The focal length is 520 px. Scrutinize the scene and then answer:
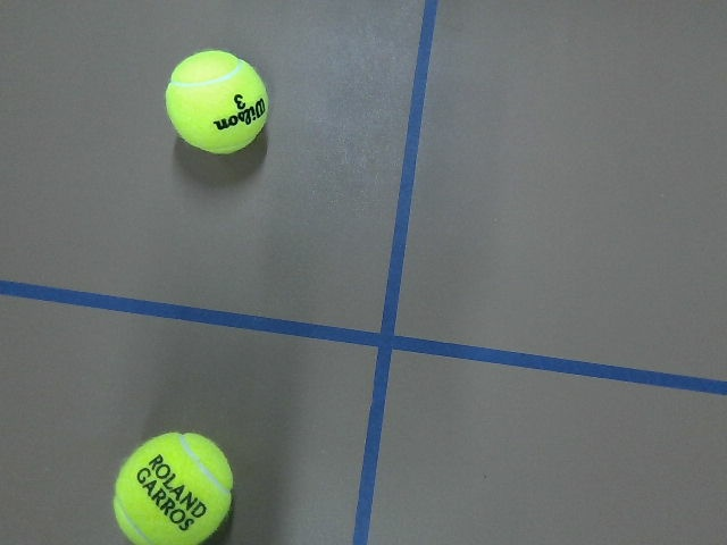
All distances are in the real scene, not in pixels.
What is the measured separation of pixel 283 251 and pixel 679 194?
0.318 meters

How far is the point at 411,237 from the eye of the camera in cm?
39.9

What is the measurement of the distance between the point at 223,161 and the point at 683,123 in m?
0.373

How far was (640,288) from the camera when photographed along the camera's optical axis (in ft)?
1.322

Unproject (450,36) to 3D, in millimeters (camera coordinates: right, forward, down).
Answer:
(71, 430, -192)

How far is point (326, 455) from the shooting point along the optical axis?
36.8cm

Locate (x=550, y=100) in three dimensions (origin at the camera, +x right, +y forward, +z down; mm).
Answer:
(152, 426, -139)

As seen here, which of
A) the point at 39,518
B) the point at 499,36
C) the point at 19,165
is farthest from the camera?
the point at 499,36

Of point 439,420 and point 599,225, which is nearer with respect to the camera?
point 439,420

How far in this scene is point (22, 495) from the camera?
1.155 ft

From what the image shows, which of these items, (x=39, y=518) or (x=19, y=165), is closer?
(x=39, y=518)

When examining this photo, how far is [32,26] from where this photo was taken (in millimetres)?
410

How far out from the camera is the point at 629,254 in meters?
0.408

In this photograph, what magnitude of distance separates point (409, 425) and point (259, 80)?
0.869 feet

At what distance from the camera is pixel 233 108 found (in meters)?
0.346

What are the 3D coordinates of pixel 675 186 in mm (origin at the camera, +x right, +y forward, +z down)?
(250, 420, -67)

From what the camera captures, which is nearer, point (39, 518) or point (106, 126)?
point (39, 518)

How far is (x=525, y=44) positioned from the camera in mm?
433

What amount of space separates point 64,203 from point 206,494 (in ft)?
0.777

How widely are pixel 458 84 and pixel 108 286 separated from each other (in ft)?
1.019

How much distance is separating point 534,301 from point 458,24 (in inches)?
9.27

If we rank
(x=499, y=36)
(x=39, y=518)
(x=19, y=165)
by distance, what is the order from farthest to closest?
(x=499, y=36), (x=19, y=165), (x=39, y=518)

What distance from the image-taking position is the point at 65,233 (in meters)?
0.384
